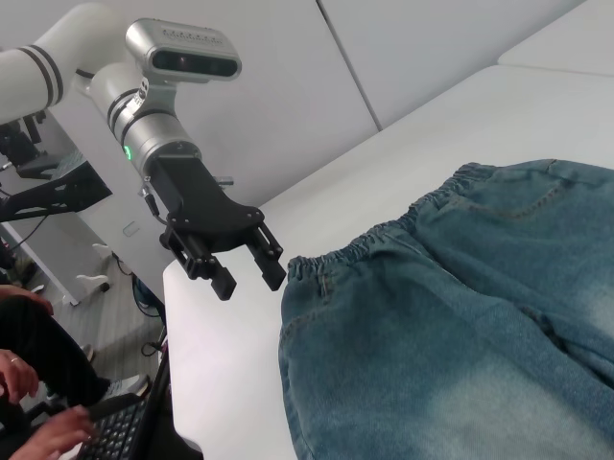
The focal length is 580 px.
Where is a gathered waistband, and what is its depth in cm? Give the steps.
Position in the image: (472, 172)
Endpoints: (291, 278), (496, 167)
Span in the image = √((496 - 291)² + (278 - 167)²) = 233 px
True span ≈ 24.0 cm
Distance from the camera = focal length · true span / span in the image = 580 · 24.0 / 233 = 59.7 cm
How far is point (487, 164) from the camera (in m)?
0.637
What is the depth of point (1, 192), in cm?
183.2
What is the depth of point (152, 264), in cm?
175.0
